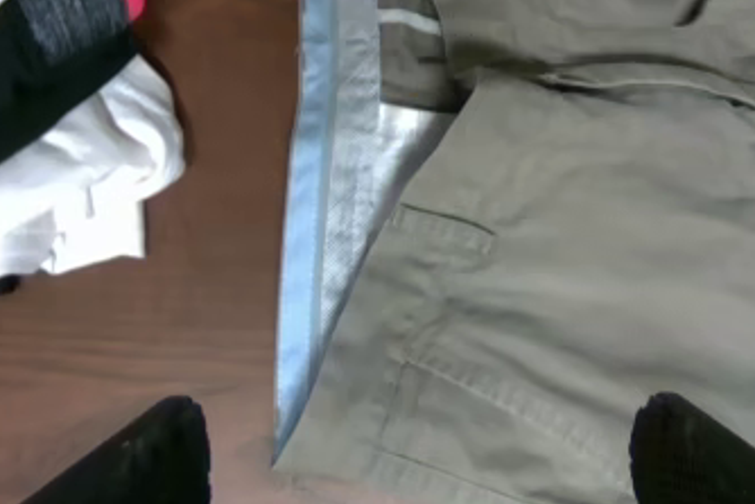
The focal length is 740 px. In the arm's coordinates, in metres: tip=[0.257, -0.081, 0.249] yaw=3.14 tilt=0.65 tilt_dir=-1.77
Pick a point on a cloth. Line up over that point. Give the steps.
Cloth: at (742, 211)
Spot straight below the gripper: (342, 340)
Offset right in the picture ~ 0.207 m
Offset up in the picture ~ 0.066 m
Picture right, in the arm's axes = (cos(yaw), sin(yaw)) = (cos(3.14), sin(3.14)) = (-1.000, 0.002)
Picture up, in the arm's axes = (-sin(yaw), cos(yaw)) = (-0.002, -1.000)
Move = offset right * picture right + offset up * picture up = 0.207 * (-1.000, 0.002) + 0.066 * (-0.002, -1.000) = (-0.207, -0.066) m
Goal = tip + move = (0.257, -0.081) + (-0.207, -0.066) = (0.050, -0.147) m
Length of the move = sqrt((-0.207)**2 + (-0.066)**2) = 0.217 m
Already lined up (within 0.02 m)? 0.217 >= 0.02, so no
